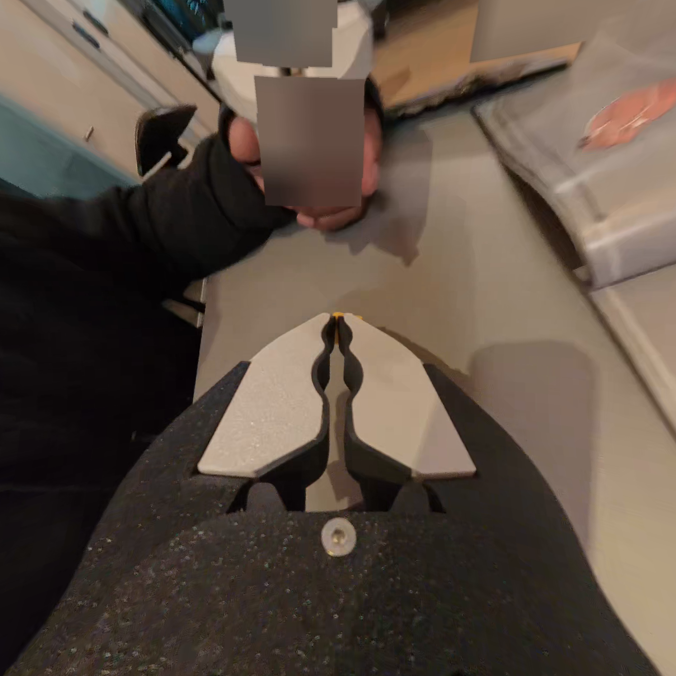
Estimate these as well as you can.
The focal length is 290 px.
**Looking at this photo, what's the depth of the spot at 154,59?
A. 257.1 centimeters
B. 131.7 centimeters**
A

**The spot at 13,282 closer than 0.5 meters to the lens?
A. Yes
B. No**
A

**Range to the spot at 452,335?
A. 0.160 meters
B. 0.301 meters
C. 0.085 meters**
A

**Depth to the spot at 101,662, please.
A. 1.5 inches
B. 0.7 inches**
A

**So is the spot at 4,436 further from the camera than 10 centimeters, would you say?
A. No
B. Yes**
B

